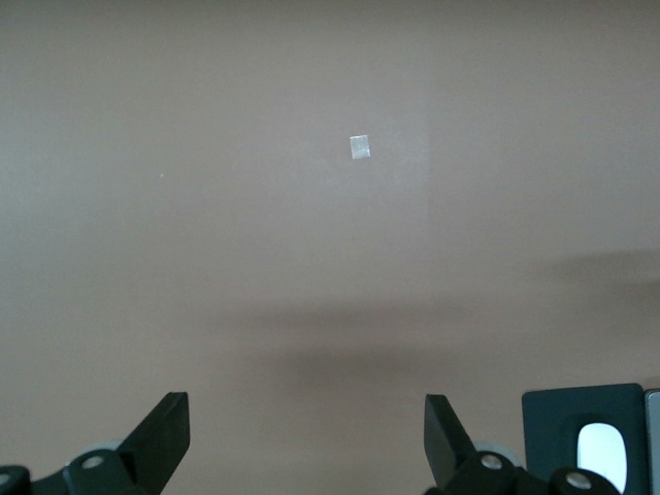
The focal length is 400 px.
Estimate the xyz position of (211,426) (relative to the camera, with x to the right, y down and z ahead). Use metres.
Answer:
(-0.178, 0.256, 0.584)

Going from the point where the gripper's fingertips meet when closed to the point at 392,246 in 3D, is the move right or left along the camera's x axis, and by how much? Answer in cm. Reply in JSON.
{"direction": "right", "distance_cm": 9.1}

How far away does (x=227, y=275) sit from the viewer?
1.854ft

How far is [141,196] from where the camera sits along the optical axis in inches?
22.23

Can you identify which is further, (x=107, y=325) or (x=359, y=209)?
(x=107, y=325)

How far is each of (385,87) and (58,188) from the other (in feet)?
1.591

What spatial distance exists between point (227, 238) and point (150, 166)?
0.491ft

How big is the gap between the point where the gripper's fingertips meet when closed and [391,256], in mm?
399

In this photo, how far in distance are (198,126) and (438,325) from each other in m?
0.432

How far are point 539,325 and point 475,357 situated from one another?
3.81 inches

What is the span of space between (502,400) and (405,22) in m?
0.530

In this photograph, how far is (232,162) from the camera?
55.3 cm

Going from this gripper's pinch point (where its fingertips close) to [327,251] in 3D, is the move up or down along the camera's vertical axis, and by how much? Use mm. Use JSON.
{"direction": "up", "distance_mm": 64}

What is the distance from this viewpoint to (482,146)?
0.530m

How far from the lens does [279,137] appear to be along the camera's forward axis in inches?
21.50

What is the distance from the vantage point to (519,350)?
54.8 cm

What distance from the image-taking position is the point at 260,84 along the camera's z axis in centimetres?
54.1

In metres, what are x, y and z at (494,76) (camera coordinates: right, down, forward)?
(0.212, -0.230, 0.521)

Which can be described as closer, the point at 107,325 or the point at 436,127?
the point at 436,127

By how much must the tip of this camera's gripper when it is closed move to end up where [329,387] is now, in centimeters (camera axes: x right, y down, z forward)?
(0.5, 13.0, 40.4)

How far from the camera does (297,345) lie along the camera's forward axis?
22.29 inches

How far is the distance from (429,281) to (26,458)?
66.3 cm

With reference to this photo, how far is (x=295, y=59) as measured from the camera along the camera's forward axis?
1.757 ft

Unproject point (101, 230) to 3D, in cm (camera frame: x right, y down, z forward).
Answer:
(-33.4, -3.1, 57.2)
